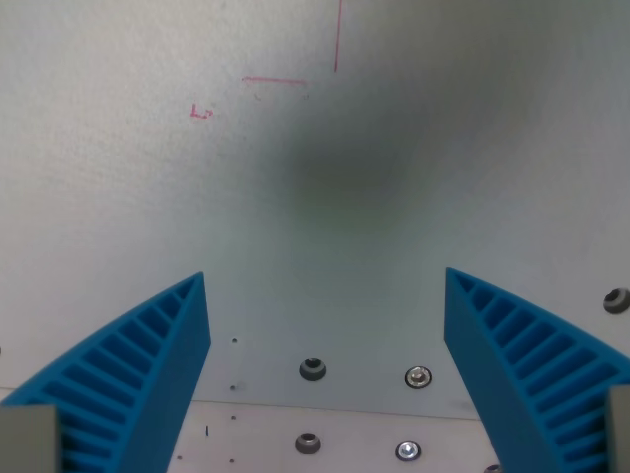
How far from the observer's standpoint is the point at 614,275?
34.1 centimetres

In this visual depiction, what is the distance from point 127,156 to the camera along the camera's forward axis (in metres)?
0.324

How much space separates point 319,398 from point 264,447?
0.160ft

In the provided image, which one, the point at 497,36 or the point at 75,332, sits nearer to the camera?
the point at 497,36

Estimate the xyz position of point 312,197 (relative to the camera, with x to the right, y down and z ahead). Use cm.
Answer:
(-0.2, -2.1, 33.0)

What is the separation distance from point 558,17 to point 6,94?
278 mm

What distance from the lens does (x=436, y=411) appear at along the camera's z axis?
373 millimetres

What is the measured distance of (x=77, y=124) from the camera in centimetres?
31.8

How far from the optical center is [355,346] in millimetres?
360

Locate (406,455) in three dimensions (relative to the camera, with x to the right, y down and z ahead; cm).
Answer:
(5.7, 13.6, 37.5)

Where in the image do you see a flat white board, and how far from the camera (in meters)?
(147,177), 0.328 meters

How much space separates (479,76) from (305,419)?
0.224m

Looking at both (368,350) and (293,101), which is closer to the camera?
(293,101)

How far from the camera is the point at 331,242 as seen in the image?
339mm

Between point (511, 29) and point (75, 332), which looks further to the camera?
point (75, 332)

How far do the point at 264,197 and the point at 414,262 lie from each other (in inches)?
3.65

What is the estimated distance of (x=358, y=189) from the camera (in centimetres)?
32.8

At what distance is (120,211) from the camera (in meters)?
0.335
